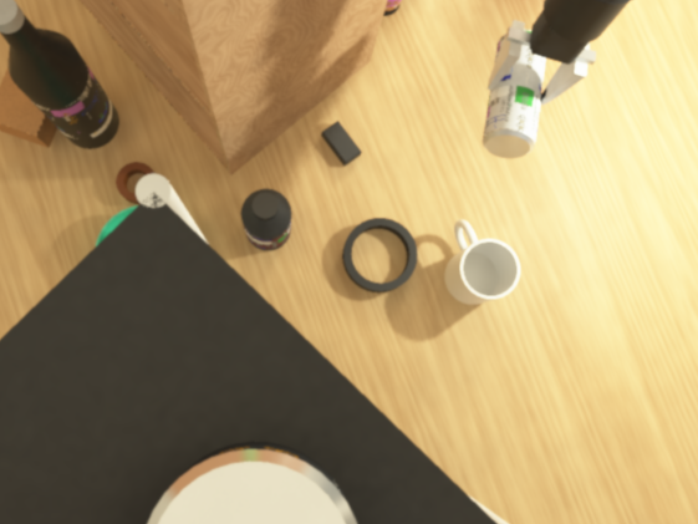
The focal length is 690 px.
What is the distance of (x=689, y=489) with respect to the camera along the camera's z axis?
925mm

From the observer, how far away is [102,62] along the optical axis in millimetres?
934

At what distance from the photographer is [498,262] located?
0.92 metres

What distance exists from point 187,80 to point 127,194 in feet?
0.75

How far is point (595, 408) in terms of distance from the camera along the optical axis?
3.046ft

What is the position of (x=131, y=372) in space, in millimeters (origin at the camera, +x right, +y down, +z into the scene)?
(-94, 48, 295)

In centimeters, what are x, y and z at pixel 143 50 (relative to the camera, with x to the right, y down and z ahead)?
(-28.0, -28.8, 93.4)

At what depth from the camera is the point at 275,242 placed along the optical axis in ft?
2.83

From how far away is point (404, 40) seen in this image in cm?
97.9

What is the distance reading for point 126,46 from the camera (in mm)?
933

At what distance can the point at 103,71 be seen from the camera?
932 mm

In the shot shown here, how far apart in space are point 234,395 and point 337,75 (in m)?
0.68

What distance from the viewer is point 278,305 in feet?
2.98

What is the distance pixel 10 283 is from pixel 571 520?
2.584ft

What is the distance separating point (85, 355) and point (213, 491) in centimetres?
8.6

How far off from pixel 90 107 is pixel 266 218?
0.829ft

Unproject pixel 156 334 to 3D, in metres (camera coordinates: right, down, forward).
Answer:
(-0.084, 0.032, 0.298)
